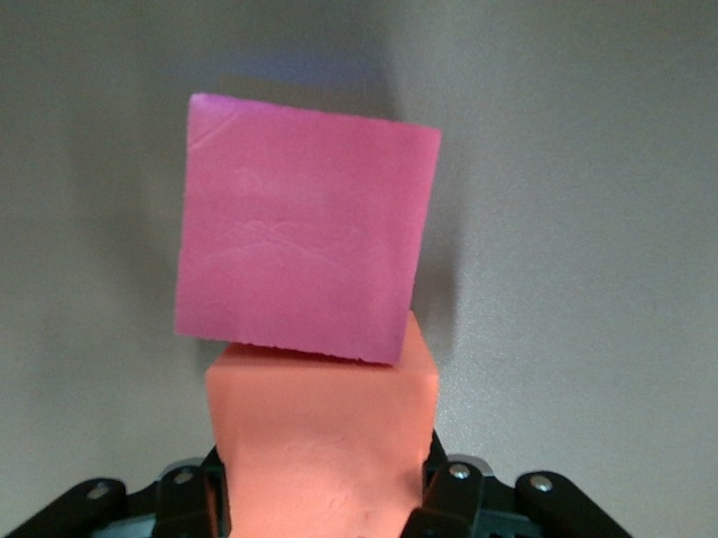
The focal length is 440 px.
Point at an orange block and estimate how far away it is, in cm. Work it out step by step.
Position in the image: (322, 437)
Edge pixels: (220, 456), (433, 420)
Size in pixels = √((433 - 220)² + (456 - 420)²) = 216 px
Actual size ≈ 5.6 cm
Distance from the camera = focal length × actual size / size in pixels = 440 × 5.6 / 216 = 11.4 cm
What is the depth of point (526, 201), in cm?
16.2
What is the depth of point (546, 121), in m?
0.157
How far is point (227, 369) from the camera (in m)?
0.108
